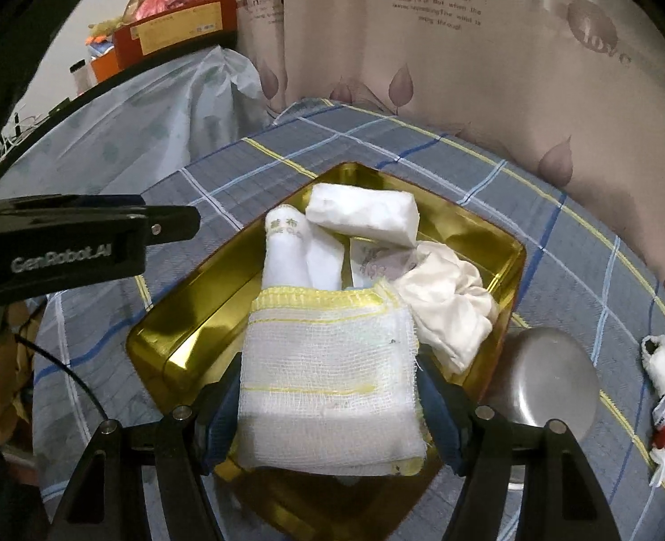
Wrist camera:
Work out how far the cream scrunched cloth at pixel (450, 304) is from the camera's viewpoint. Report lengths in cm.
13.4 centimetres
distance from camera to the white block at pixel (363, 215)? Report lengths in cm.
16.6 centimetres
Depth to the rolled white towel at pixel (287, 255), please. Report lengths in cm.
16.7 centimetres
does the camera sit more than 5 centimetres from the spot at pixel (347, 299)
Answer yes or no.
yes
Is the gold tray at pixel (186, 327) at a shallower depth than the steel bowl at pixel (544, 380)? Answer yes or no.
no
